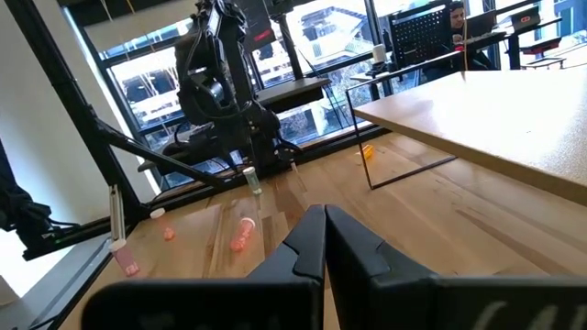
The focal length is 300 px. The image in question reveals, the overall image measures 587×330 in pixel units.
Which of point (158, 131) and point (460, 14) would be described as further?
point (158, 131)

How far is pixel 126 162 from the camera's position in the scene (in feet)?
2.664

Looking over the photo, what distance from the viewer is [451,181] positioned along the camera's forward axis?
1.568 ft

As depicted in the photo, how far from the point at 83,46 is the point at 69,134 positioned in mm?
929

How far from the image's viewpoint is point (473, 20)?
2.421 meters

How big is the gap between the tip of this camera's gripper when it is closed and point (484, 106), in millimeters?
275

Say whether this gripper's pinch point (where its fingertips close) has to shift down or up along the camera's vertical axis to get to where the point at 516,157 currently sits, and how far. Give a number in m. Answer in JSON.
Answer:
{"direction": "up", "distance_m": 0.024}

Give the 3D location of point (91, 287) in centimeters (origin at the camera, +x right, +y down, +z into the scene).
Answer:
(-35.8, 20.9, 50.8)

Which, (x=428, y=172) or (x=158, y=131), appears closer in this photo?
(x=428, y=172)

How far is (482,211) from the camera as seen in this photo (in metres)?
0.387

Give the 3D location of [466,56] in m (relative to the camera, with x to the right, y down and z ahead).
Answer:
(1.353, -0.889, 2.408)

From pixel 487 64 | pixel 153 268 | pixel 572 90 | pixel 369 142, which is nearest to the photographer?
pixel 572 90

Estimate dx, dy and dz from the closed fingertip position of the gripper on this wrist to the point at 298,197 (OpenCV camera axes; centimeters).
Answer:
(-1.2, 4.4, 48.2)

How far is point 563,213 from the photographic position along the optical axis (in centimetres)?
34.4

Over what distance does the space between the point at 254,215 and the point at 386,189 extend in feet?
0.822

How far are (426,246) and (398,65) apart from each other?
2.208 meters

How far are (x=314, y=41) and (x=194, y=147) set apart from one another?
287.6cm

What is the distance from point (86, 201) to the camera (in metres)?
2.961

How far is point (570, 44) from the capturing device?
332.4 centimetres

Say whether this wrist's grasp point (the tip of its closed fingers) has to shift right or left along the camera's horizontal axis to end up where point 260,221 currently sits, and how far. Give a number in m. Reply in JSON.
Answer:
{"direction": "left", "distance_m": 0.083}

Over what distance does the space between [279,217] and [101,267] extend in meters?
0.361

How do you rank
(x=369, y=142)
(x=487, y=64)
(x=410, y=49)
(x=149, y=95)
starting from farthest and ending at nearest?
(x=149, y=95)
(x=487, y=64)
(x=410, y=49)
(x=369, y=142)

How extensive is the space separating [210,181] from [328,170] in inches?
11.60

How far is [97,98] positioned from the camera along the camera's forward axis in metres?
2.981

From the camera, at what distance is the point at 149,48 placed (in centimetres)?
315.7

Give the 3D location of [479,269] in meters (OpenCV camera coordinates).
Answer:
(0.185, 0.107, 0.306)

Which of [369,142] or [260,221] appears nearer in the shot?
[260,221]
